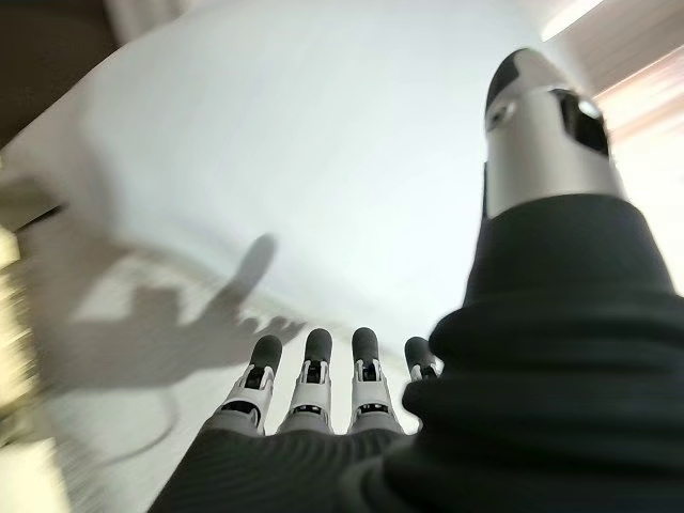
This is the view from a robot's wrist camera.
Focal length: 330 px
1. Next: the point at (255, 381) or the point at (248, 342), which is closer to the camera?
the point at (255, 381)
2. How much extra distance from the camera does the point at (181, 267) have compared with the point at (370, 374)? (Unit: centimeters)
17.2 cm
3. What distance is the point at (341, 392) from the camera at? (Unit: centimeters)
26.4 cm
4. The point at (26, 372) is how far from the camera? (Unit: centimeters)
28.9 cm
5. What's the distance from my viewpoint to the point at (290, 323)? (Unit: centimeters)
28.3 cm
